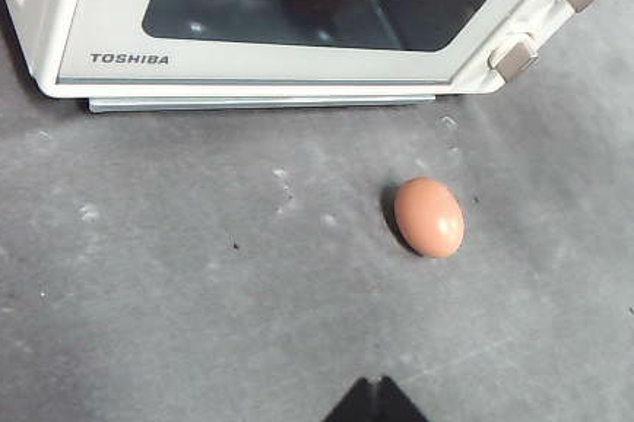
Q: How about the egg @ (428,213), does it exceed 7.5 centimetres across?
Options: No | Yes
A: No
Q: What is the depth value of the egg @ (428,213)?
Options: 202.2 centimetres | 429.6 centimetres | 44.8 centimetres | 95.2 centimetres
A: 44.8 centimetres
